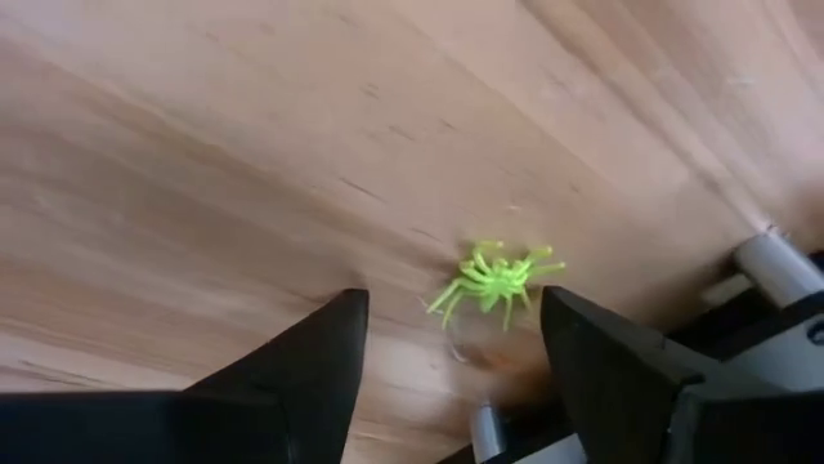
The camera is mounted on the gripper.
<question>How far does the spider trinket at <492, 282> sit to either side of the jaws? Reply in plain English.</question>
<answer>I need to move sideways to line up with the spider trinket at <492, 282>, and the move is 0.8 centimeters to the right.</answer>
